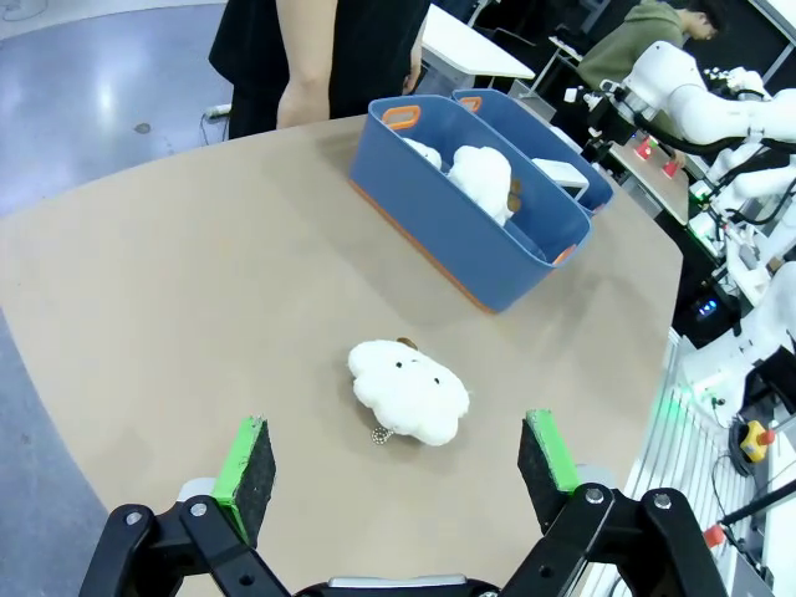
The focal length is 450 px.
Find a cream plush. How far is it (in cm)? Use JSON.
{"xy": [409, 389], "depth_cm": 32.7}
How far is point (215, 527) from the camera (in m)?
0.086
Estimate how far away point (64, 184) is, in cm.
124.5
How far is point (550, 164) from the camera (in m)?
0.640
